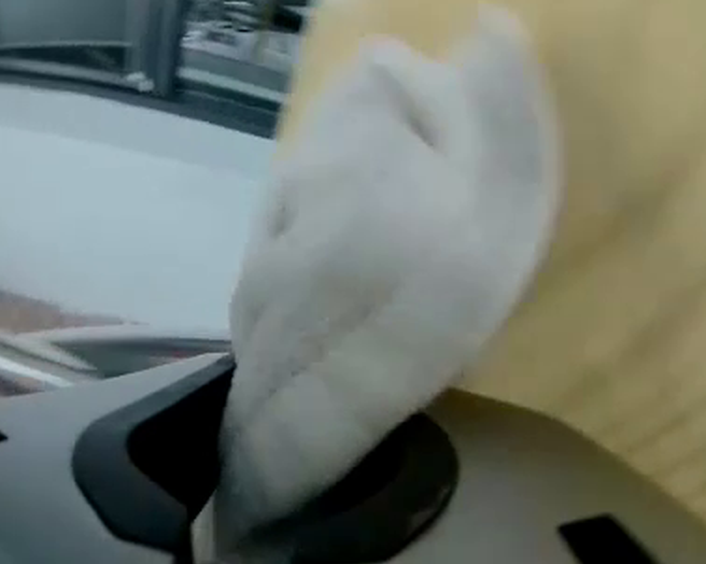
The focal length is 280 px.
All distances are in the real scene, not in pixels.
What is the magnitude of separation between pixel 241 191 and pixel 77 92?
617mm

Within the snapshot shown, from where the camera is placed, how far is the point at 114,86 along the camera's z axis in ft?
1.61

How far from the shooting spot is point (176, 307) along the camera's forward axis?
1129 mm

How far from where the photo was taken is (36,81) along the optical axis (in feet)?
1.13

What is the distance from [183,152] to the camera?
0.57m

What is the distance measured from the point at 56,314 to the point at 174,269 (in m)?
0.85

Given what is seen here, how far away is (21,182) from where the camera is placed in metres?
0.42

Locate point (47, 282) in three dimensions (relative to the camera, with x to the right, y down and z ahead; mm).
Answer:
(-1313, 95, 805)

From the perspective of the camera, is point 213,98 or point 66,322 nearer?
point 213,98

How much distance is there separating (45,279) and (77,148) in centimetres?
81.5

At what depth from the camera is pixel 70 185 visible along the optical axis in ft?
1.63

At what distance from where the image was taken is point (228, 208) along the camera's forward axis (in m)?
0.73

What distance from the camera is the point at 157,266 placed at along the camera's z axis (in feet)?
2.85

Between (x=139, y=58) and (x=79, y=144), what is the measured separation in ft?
1.03

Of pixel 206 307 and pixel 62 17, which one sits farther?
pixel 206 307

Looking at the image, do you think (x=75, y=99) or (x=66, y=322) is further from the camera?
(x=66, y=322)

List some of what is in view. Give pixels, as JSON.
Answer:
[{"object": "cloth", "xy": [402, 238]}]

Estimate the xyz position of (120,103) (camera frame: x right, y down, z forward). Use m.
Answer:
(-0.661, -0.503, 0.523)
